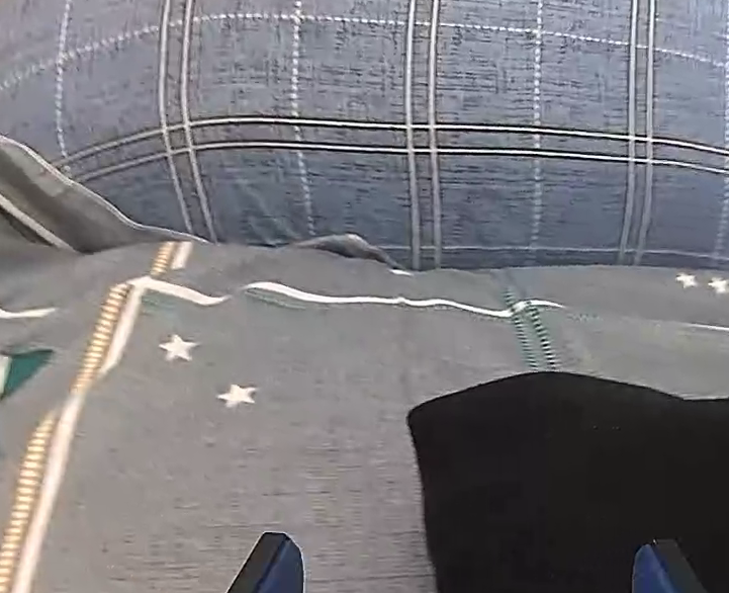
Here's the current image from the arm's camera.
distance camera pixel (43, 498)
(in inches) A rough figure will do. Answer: 9in
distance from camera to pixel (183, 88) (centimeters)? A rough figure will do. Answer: 37cm
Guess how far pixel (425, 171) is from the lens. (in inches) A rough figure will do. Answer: 16in
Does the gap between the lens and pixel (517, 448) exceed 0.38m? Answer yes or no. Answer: no
